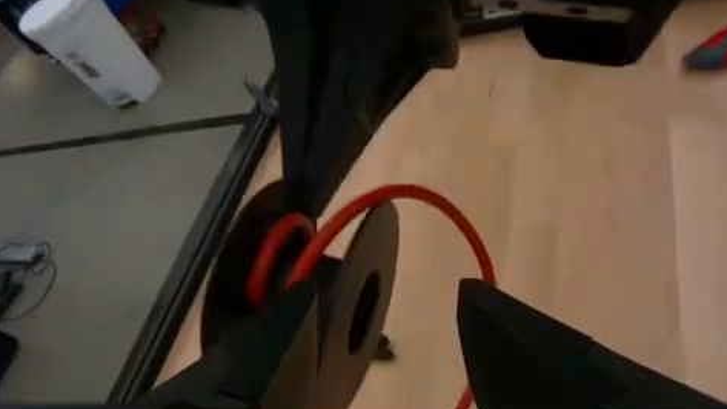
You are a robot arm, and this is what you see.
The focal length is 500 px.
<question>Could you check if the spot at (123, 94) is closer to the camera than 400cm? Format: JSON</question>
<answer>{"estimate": true}</answer>
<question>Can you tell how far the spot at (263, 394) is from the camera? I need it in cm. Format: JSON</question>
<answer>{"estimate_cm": 6.1}</answer>
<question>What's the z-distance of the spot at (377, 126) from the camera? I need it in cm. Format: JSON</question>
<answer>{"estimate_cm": 16.9}</answer>
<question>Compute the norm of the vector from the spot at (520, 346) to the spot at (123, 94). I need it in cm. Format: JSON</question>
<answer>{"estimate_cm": 298.4}</answer>
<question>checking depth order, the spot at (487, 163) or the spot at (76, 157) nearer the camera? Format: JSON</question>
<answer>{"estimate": "spot at (487, 163)"}</answer>
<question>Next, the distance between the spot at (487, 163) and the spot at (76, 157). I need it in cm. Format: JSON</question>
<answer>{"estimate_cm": 271.0}</answer>
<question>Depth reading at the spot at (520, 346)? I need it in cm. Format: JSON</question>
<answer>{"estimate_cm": 7.7}</answer>
